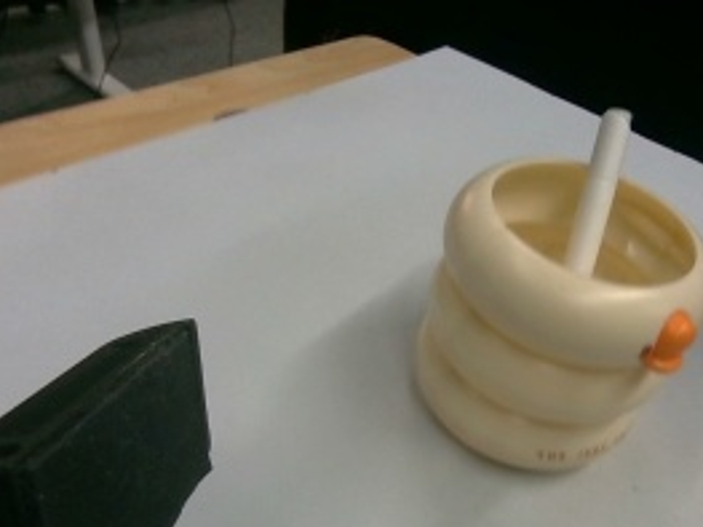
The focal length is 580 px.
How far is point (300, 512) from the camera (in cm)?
21.7
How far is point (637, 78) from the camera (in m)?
1.038
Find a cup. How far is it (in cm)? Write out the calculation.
Position in the image: (551, 346)
Edges: (442, 261), (669, 375)
Size in pixels = √((669 − 442)² + (375 − 261)²) = 254 px
Actual size ≈ 8.7 cm
Depth = focal length × actual size ÷ size in pixels = 580 × 8.7 ÷ 254 = 19.9 cm
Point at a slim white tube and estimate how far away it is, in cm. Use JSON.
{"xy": [592, 215], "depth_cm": 22.8}
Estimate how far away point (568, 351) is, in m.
0.191
